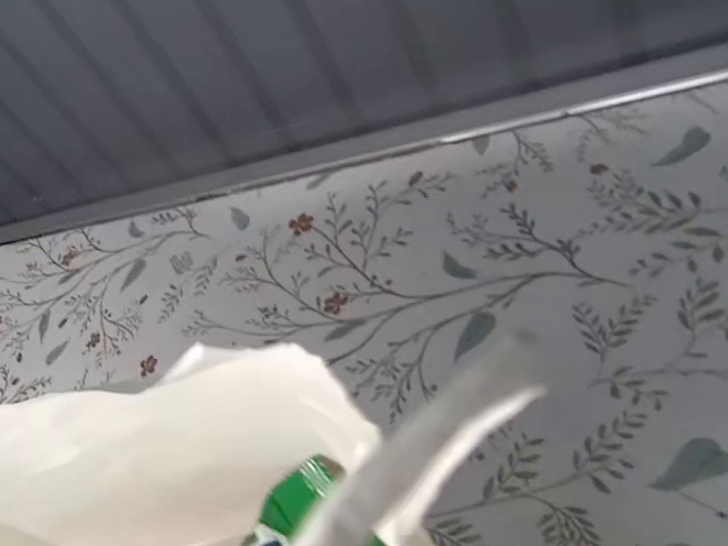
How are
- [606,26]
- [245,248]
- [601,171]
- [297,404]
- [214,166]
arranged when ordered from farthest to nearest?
[214,166] → [245,248] → [606,26] → [601,171] → [297,404]

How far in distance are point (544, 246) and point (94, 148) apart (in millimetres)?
388

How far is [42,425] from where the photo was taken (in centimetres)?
22.4

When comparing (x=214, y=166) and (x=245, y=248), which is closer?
(x=245, y=248)

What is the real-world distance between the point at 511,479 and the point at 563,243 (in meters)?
0.131

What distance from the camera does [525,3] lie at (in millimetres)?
512

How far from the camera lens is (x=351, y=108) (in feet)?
1.926

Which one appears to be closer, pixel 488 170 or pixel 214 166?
pixel 488 170

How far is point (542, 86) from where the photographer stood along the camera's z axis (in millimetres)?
561

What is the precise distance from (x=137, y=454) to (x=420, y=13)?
0.366 metres

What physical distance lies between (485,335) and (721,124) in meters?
0.150

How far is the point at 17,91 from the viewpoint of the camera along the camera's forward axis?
1.968 feet

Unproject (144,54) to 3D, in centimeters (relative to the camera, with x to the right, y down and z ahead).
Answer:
(-16.6, -15.6, 56.0)

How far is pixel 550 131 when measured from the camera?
0.512m

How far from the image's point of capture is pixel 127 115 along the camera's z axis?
0.613 m

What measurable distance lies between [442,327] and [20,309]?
39.3 centimetres

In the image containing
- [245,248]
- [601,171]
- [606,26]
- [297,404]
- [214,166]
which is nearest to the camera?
[297,404]

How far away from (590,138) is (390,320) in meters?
0.145

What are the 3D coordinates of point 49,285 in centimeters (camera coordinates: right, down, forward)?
(-28.5, 0.7, 63.6)

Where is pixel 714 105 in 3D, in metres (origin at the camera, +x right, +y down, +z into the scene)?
(0.168, -0.077, 0.480)

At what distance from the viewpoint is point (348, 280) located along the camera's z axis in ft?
1.660

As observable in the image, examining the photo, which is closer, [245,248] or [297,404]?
[297,404]

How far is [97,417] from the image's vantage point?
0.728 feet
